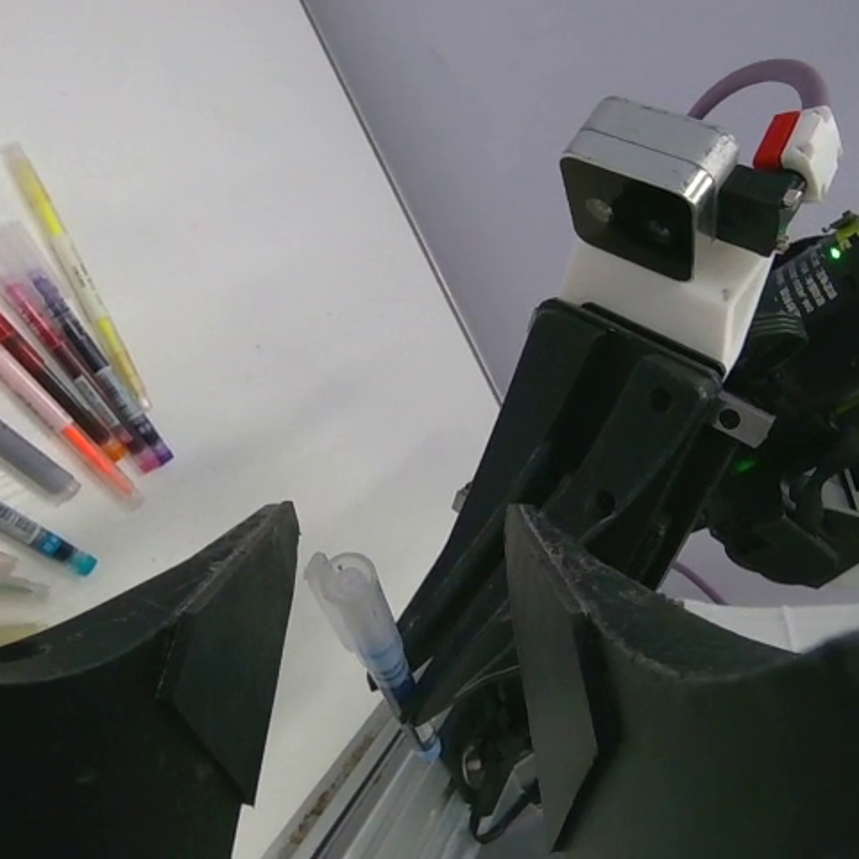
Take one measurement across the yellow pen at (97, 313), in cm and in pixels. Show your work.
True span ≈ 15.3 cm
Edges: (9, 145), (147, 407)
Span in pixels = √((147 − 9)² + (407 − 145)²) = 296 px
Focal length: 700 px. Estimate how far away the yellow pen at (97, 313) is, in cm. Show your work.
Distance from the camera = focal length × true span ÷ span in pixels = 700 × 15.3 ÷ 296 = 36.2 cm
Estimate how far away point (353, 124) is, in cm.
67.0
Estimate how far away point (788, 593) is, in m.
0.715
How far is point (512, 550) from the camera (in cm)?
14.8
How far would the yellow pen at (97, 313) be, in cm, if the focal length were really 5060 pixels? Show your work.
Distance from the camera = focal length × true span ÷ span in pixels = 5060 × 15.3 ÷ 296 = 261.5 cm
